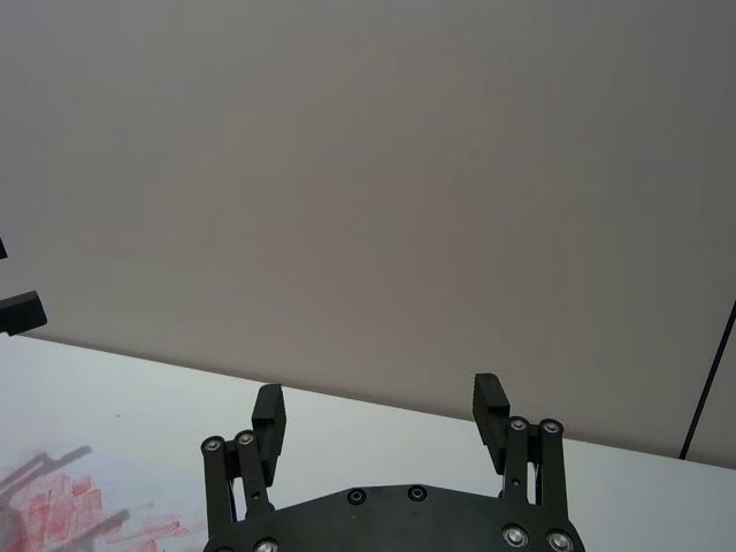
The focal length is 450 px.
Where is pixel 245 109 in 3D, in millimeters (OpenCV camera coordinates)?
(-104, -139, 375)

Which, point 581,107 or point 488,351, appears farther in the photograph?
point 488,351

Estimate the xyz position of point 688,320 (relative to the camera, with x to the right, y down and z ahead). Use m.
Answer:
(0.266, 0.037, 0.375)

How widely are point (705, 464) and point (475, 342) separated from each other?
0.253m

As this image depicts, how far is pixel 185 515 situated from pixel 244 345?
0.574 feet

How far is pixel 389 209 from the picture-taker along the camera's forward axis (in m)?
0.384

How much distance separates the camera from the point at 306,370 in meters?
0.465

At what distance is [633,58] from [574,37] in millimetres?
42

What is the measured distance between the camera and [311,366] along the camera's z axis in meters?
0.461

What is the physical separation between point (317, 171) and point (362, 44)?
0.343ft

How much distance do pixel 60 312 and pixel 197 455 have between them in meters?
0.258

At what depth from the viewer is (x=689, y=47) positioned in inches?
11.72

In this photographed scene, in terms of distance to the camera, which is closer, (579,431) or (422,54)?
(422,54)

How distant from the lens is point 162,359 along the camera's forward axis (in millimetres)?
493

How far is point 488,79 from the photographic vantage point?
33.0 centimetres

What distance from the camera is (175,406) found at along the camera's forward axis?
41.8 centimetres

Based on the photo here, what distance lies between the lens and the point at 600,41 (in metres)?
0.306

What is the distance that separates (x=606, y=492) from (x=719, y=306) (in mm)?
178

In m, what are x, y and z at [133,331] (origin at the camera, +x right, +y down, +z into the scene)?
(-0.256, 0.060, 0.486)

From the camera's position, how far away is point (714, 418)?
0.407 m

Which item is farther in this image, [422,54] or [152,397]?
[152,397]
